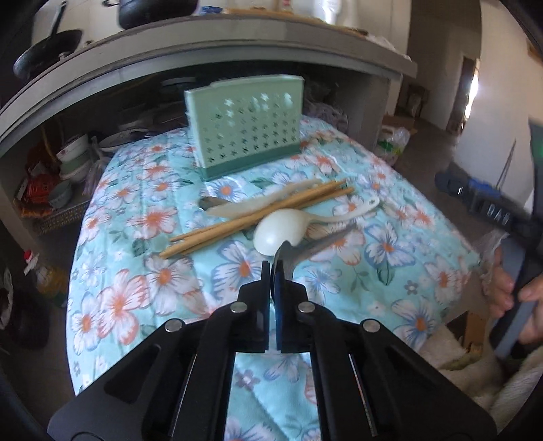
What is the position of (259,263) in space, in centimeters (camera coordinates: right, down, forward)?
(-1.4, 4.8, 20.6)

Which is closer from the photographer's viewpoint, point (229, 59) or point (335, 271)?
point (335, 271)

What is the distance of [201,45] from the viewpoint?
0.305 meters

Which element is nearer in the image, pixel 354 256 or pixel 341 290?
pixel 341 290

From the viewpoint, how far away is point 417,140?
7.317 feet

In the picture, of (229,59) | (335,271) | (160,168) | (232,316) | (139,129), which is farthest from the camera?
(139,129)

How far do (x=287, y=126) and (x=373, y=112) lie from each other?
57.9 centimetres

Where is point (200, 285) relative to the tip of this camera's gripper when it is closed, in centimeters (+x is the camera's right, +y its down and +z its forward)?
(-6.7, 3.0, 4.9)

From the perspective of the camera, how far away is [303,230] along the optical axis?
0.213 meters

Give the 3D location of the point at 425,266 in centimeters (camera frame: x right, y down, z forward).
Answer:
(18.7, 6.2, 19.9)

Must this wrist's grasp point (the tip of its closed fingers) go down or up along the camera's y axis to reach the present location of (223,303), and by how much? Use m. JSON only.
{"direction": "down", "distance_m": 0.042}

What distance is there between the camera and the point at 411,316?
6.07 inches

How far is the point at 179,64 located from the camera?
1.143 ft

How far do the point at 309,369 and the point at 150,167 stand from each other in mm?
390

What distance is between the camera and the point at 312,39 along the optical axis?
37.7 cm

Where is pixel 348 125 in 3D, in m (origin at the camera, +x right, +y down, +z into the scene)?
(0.315, -0.377, 0.771)

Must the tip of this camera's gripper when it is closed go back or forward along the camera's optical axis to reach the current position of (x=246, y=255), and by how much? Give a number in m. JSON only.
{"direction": "forward", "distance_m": 0.081}

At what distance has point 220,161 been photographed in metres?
0.313

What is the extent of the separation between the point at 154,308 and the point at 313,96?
87.2 centimetres

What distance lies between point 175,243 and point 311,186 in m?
0.196

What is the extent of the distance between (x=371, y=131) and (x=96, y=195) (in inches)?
36.71

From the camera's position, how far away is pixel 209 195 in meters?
0.289

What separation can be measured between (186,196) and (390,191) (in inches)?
13.17

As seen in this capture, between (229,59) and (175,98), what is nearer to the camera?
(229,59)

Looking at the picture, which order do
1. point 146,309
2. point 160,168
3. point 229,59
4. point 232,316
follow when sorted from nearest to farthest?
point 232,316
point 146,309
point 160,168
point 229,59

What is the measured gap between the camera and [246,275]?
19.4 centimetres

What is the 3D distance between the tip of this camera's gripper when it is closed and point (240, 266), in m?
0.078
